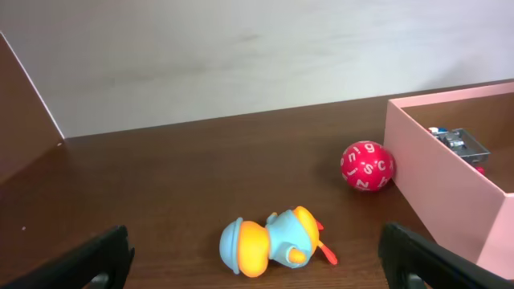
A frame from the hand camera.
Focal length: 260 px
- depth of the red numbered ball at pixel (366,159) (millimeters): 319
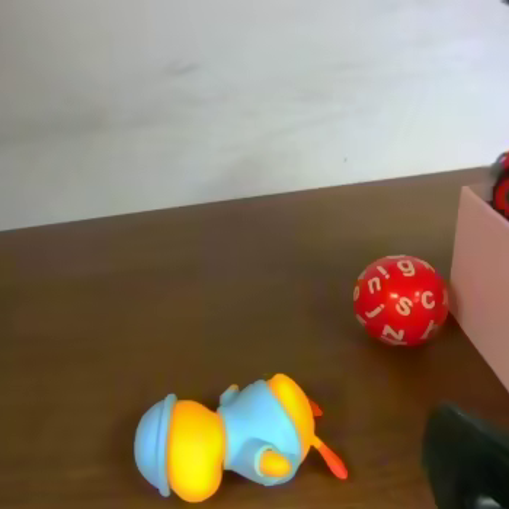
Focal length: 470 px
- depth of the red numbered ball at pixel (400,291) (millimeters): 318
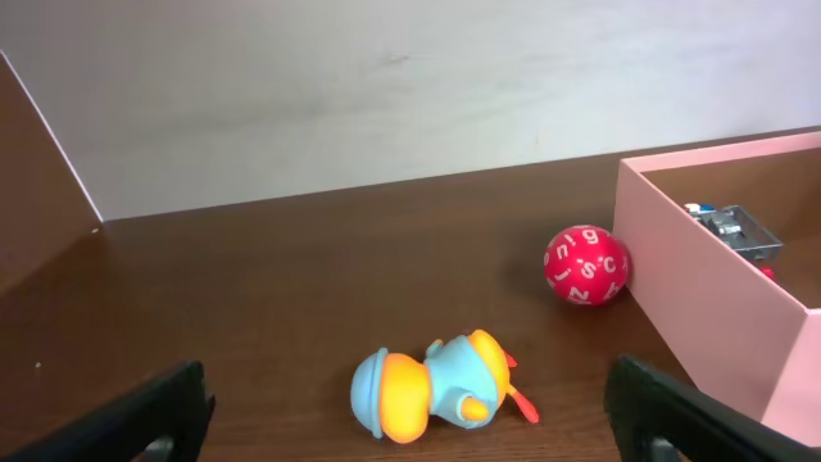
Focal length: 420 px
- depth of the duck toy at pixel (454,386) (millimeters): 249
